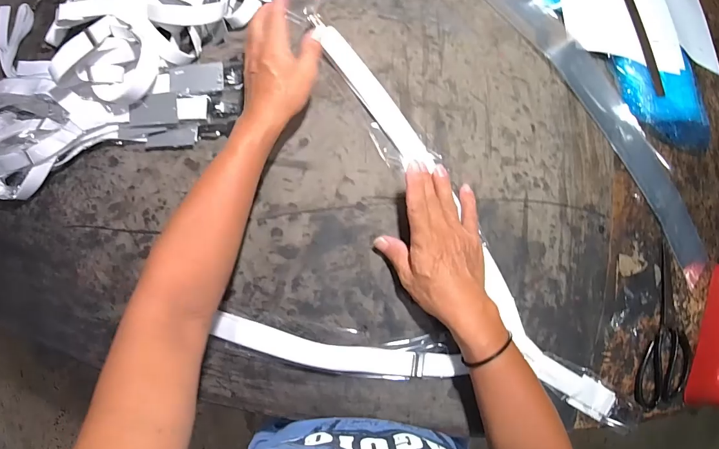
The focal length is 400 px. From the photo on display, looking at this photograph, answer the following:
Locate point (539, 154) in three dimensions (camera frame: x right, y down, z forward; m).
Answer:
(0.228, -0.081, 0.454)

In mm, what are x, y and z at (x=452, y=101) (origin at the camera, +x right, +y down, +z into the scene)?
(118, -146, 461)

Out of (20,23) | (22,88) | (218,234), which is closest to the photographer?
(218,234)

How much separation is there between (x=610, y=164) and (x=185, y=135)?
21.98 inches

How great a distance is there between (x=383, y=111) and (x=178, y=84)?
0.260m

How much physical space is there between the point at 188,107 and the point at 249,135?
5.26 inches

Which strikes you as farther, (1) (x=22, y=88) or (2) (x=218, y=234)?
(1) (x=22, y=88)

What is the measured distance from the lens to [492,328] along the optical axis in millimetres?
370

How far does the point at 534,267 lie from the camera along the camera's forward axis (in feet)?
1.440

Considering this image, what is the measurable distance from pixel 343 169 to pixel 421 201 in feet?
0.358

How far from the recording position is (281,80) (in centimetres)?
39.1

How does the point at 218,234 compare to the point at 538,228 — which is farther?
the point at 538,228

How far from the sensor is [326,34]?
44.6cm

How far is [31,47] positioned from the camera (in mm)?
485

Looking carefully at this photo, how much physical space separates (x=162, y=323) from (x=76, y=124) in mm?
337

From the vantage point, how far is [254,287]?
44.3cm

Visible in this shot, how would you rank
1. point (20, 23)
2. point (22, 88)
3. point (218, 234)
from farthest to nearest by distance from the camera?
point (20, 23), point (22, 88), point (218, 234)

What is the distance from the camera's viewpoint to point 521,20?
0.464m

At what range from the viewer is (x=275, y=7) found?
0.391 m

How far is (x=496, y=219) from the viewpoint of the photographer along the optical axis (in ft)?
1.464

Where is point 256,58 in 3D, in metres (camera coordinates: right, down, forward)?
(-0.106, -0.179, 0.388)

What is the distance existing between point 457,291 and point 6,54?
816 millimetres
